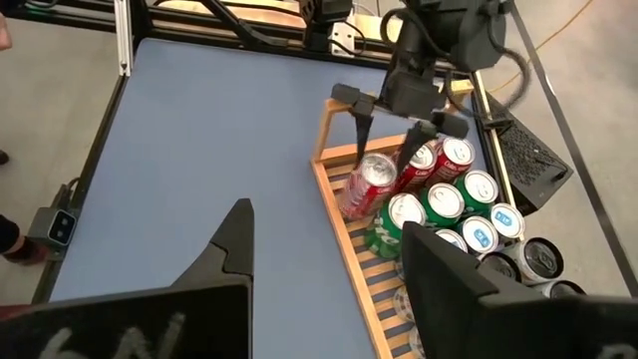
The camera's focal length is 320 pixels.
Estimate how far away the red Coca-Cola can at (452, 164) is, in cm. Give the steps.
Actual span ≈ 4.9 cm
Edge pixels: (436, 160), (467, 169)
Apparent span = √((467 − 436)² + (169 − 160)²) = 32 px
Depth = focal length × actual span / apparent span = 320 × 4.9 / 32 = 49.0 cm
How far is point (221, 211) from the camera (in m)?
0.53
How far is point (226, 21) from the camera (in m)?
0.66
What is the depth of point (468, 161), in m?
0.51
